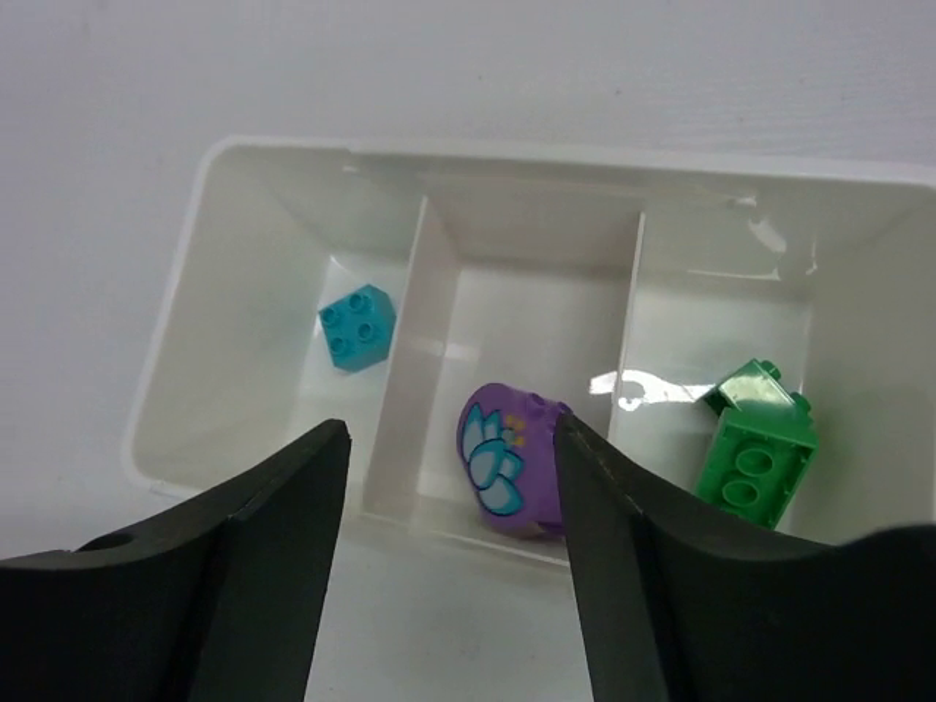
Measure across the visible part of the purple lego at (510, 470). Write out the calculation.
True size ≈ 5.6 cm
Opposite edges: (506, 532), (516, 389)
Apparent size = sqrt((516 - 506)^2 + (532 - 389)^2) = 143 px
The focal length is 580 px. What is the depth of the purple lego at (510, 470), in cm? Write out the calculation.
Depth = focal length * true size / apparent size = 580 * 5.6 / 143 = 22.7 cm
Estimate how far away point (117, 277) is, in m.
0.348
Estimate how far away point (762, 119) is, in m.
0.276
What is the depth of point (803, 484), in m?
0.233
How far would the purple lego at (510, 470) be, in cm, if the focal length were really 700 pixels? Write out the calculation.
Depth = focal length * true size / apparent size = 700 * 5.6 / 143 = 27.4 cm
